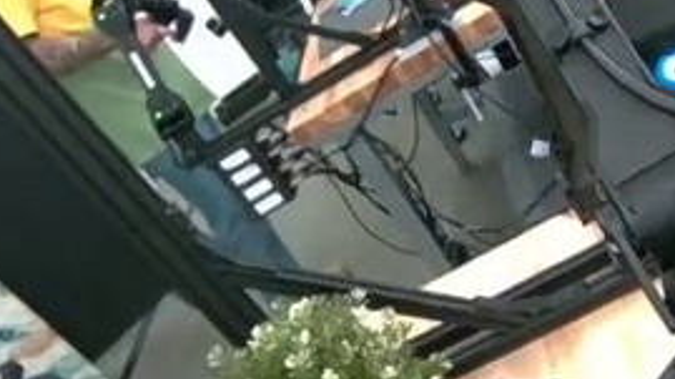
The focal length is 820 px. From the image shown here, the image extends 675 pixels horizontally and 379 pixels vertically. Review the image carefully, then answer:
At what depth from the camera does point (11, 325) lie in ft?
10.731

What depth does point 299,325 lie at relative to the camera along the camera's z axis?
0.611m

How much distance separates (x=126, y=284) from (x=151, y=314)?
176 millimetres

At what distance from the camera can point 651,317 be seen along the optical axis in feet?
2.287

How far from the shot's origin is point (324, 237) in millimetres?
2851

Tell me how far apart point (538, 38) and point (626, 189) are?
0.095 meters

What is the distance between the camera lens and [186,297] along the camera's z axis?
29.48 inches

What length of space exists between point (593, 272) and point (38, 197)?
2.937 metres

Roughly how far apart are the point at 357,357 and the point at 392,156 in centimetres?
131.7

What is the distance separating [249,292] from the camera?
2.501ft

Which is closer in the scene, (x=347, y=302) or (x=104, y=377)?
(x=347, y=302)

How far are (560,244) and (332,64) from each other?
3.762 ft

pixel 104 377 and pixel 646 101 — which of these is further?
pixel 104 377

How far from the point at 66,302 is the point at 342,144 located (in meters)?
2.057

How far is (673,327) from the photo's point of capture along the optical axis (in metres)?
0.359

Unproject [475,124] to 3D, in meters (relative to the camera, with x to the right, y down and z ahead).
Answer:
(0.540, -0.250, 3.162)

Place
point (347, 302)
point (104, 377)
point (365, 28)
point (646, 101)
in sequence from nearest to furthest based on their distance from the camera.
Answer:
point (646, 101) < point (347, 302) < point (365, 28) < point (104, 377)

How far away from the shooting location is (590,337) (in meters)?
0.725

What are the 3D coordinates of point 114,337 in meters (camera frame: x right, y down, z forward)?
(-0.925, 0.635, 3.601)

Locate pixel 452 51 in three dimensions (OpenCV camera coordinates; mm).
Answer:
(234, -271, 1643)

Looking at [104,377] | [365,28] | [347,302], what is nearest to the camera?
[347,302]

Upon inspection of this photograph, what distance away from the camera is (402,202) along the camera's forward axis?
1.911 meters

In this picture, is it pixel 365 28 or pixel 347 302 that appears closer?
pixel 347 302
